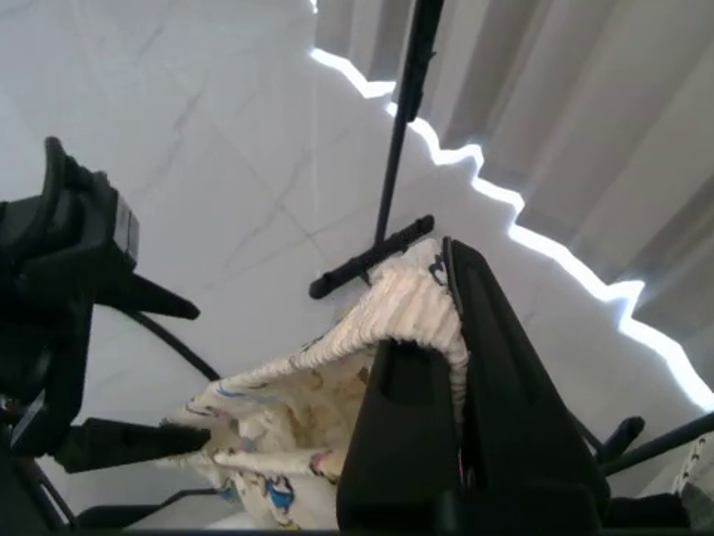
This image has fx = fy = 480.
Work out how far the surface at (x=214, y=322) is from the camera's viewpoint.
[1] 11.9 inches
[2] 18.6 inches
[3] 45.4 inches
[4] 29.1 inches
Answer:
3
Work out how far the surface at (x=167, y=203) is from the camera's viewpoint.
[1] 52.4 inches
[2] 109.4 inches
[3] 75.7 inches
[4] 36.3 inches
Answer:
1
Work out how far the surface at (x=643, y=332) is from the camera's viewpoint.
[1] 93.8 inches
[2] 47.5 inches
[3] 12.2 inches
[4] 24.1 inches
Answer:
2
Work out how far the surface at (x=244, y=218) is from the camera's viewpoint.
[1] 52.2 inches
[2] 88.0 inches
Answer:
1
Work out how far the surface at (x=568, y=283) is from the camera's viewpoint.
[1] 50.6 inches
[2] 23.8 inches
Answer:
1
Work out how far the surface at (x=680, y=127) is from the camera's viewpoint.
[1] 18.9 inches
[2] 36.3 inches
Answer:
2
